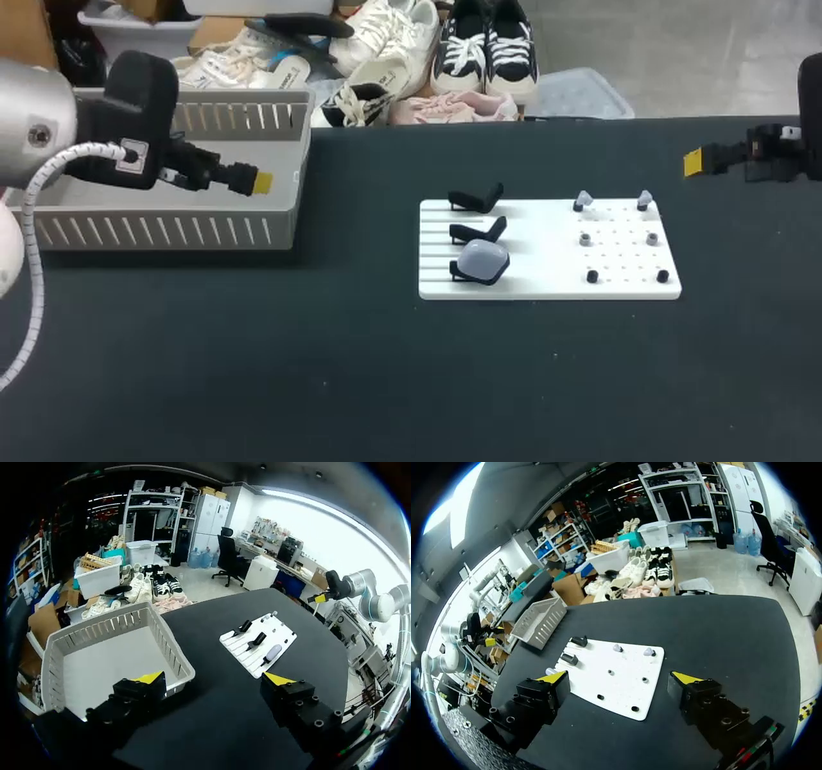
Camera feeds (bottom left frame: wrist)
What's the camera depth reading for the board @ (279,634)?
45.9 cm
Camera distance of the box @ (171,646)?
25.7 cm
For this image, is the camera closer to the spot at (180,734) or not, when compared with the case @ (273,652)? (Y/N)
Y
